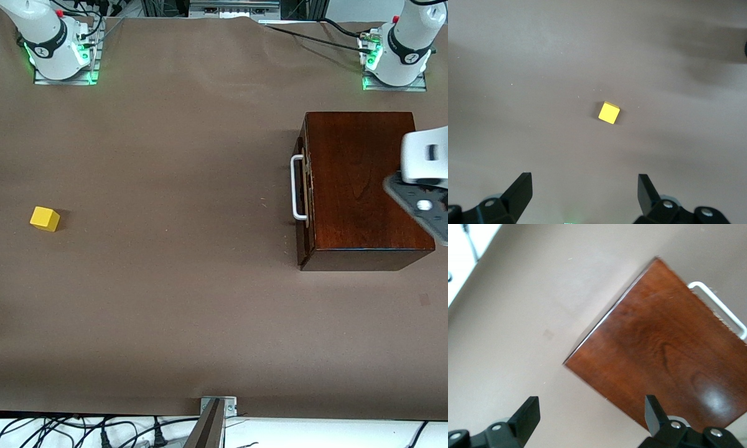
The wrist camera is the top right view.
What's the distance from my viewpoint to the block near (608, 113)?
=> approx. 549 mm
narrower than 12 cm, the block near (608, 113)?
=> yep
